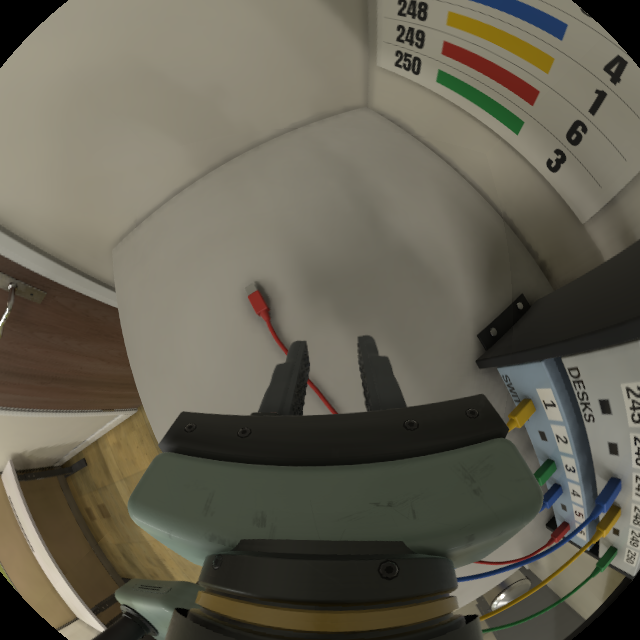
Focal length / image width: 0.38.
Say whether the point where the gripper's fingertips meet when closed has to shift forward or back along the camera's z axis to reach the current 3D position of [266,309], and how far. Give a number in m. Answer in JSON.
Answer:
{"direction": "forward", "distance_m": 0.100}

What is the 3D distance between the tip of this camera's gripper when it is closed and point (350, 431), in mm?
97

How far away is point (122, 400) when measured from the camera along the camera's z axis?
3.095 ft

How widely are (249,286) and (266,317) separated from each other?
0.143 ft

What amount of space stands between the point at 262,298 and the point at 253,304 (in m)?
0.012

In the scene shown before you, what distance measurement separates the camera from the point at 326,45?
220mm

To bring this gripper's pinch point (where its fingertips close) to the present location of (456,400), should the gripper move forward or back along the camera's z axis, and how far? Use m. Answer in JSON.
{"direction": "back", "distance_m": 0.093}

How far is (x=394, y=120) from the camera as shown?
354mm

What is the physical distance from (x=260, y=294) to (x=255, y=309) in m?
0.018

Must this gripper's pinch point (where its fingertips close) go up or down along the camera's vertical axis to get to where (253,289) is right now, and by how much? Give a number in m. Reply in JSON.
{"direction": "up", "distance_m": 0.055}

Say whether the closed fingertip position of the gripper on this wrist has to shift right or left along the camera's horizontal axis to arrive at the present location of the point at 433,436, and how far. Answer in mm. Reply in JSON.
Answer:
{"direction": "right", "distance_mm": 23}

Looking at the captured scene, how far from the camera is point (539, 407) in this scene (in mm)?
147

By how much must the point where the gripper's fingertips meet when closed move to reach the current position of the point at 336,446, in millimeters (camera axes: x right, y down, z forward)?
(-4, 14, -102)

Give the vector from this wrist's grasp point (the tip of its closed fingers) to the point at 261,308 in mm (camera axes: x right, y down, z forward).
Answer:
(-72, -33, 97)

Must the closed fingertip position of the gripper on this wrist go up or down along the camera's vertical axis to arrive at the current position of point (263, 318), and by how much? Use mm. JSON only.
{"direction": "up", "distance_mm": 23}

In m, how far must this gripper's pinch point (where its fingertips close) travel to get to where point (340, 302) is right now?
0.112

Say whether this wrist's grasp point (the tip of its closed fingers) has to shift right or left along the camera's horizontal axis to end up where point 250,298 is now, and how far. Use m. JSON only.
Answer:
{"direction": "left", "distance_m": 0.086}

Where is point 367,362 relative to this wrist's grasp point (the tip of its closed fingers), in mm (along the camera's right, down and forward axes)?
(16, 1, -37)

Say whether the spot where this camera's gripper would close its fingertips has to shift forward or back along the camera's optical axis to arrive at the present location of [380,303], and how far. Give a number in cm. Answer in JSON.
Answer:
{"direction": "forward", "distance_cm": 9.9}

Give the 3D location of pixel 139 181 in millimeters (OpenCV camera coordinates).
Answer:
(-305, -234, 289)
